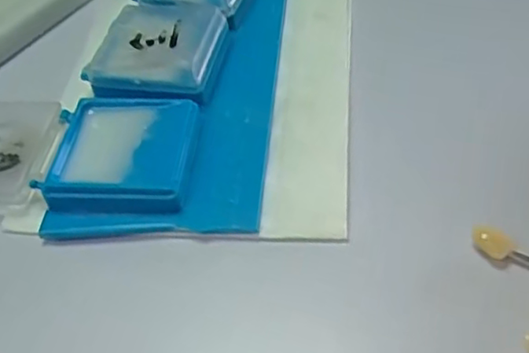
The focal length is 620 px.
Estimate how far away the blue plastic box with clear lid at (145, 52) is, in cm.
22.6
